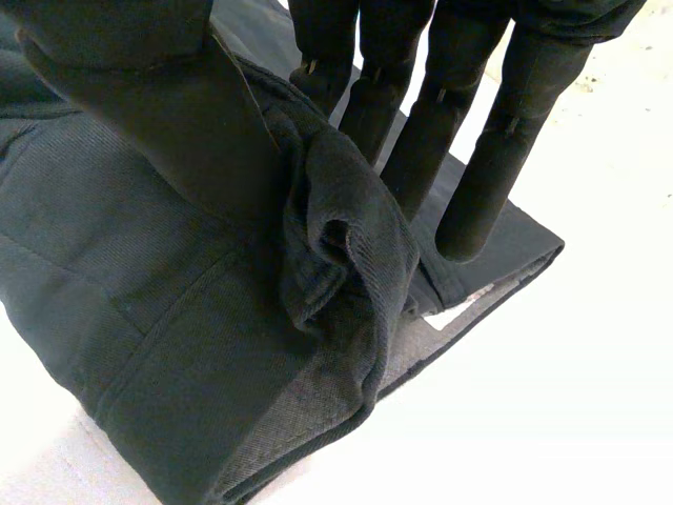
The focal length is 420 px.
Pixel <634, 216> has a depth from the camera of 19.7 in.
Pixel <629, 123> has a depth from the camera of 22.8 in.
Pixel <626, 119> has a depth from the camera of 22.9 in.
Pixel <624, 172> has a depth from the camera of 23.8 in.
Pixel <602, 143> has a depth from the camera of 23.9 in.
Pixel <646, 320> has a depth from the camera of 12.7 in.
